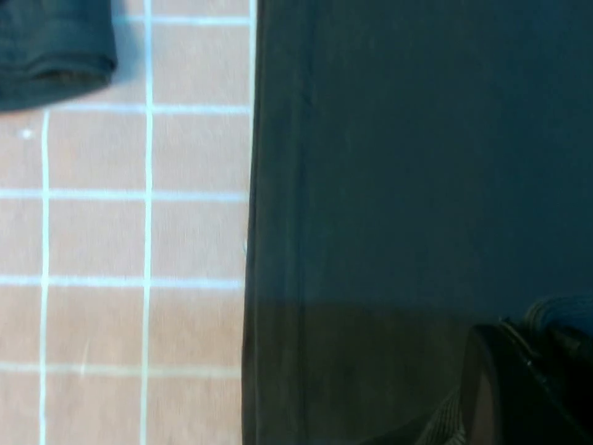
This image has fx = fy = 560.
[INFO] estimated depth of the spot at 472,214: 240 mm
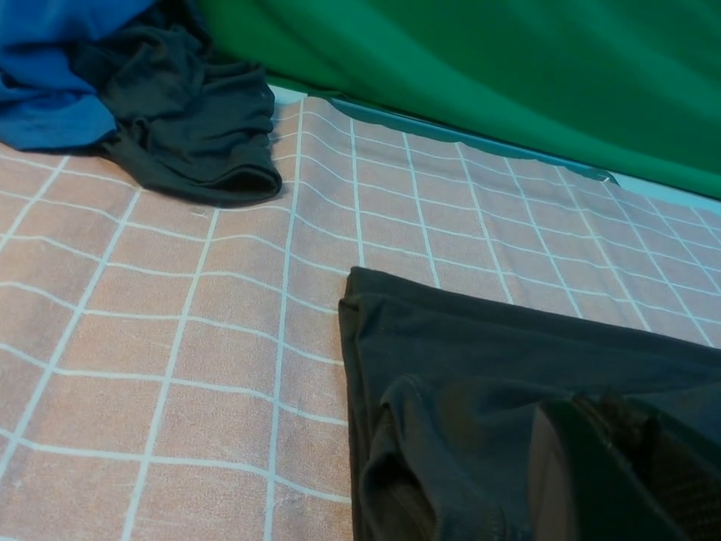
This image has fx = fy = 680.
[INFO] estimated depth of the shirt at 522,353: 383 mm
